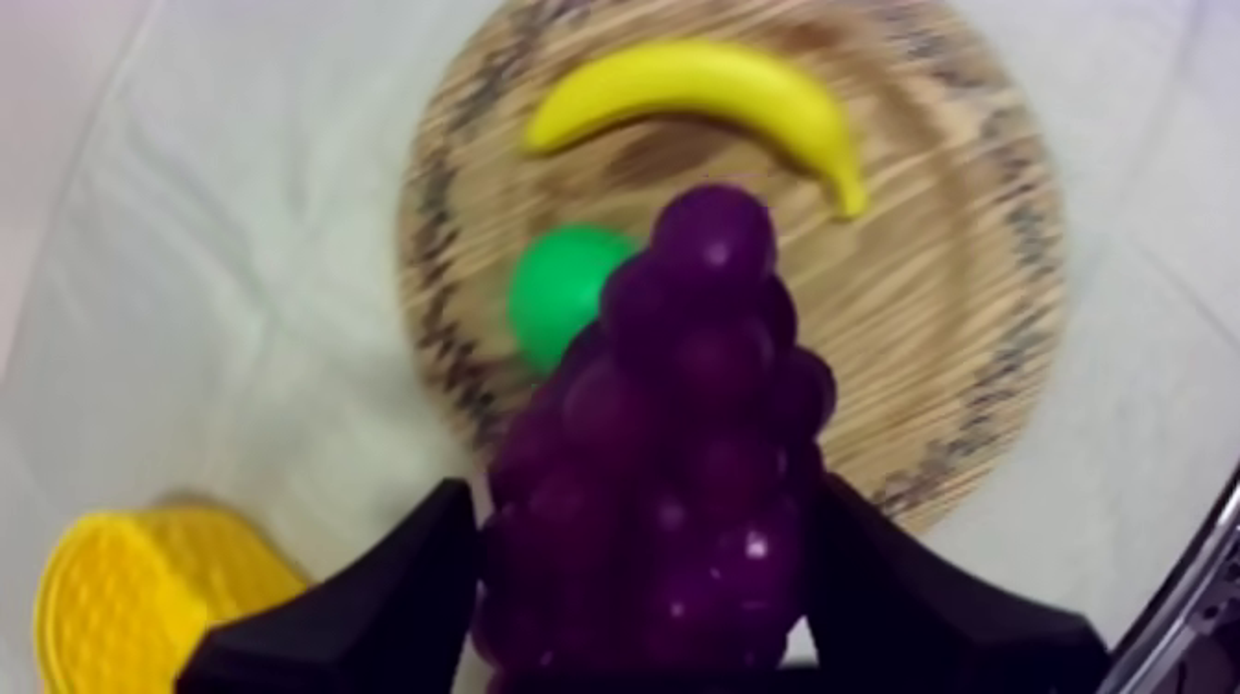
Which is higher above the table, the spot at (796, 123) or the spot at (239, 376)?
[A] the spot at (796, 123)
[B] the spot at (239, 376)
[A] the spot at (796, 123)
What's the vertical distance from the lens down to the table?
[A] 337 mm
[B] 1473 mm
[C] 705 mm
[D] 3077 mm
[A] 337 mm
